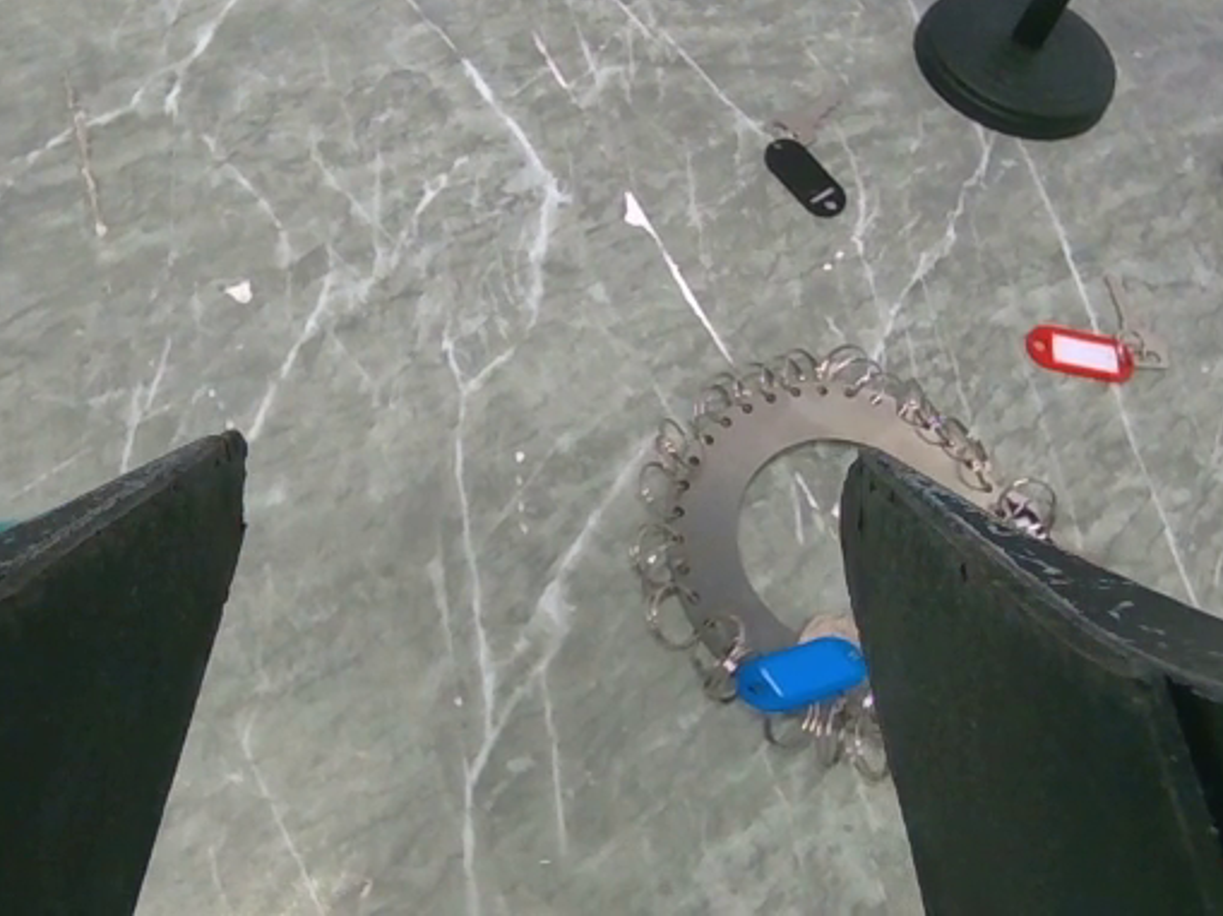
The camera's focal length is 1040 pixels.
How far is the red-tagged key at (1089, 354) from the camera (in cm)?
48.1
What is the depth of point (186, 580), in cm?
12.9
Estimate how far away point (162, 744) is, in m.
0.122
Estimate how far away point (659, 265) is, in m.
0.465
